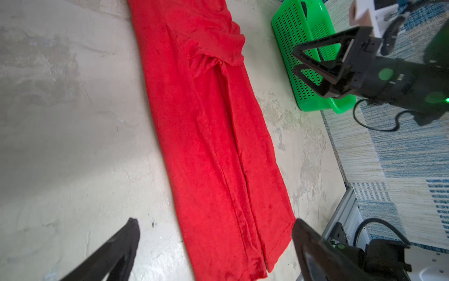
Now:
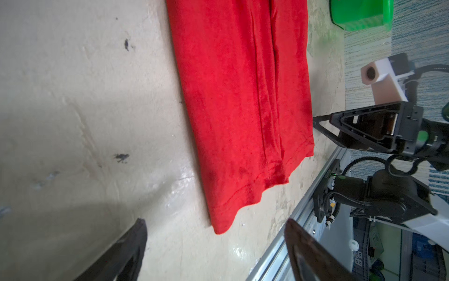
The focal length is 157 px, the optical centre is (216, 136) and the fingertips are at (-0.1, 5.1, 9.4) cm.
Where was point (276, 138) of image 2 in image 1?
[253, 239]
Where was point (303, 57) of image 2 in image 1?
[273, 161]
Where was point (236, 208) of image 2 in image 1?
out of view
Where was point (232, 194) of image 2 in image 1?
out of view
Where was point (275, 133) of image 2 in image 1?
[253, 234]
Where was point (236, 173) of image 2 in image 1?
[222, 279]
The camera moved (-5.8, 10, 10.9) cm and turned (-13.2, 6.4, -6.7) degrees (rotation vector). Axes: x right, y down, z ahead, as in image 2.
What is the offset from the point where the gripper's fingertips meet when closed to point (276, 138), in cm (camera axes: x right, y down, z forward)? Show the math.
Match in image 1: (253, 239)
Lens distortion: small, but non-square pixels can throw off triangulation
Depth ≈ 19.9 cm
Right of the camera = (x − centre x) × depth ÷ focal length = (276 − 216) × 19.9 ÷ 157 = 7.6 cm
Down from the camera = (y − centre y) × depth ÷ focal length = (138 − 136) × 19.9 ÷ 157 = 0.3 cm
Offset = (right, down, depth) − fingertips = (7.6, 0.3, 19.9) − (-0.1, 5.1, 9.4) = (7.7, -4.8, 10.5) cm
Between the fingers? no
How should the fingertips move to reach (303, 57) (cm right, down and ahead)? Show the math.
Match in image 1: (273, 161)
Lens distortion: small, but non-square pixels can throw off triangulation
Depth ≈ 24.9 cm
Right of the camera ≈ 13.9 cm
Down from the camera ≈ -11.7 cm
Offset = (right, down, depth) − fingertips = (13.9, -11.7, 24.9) − (-0.1, 5.1, 9.4) = (14.0, -16.8, 15.5) cm
Between the fingers? no
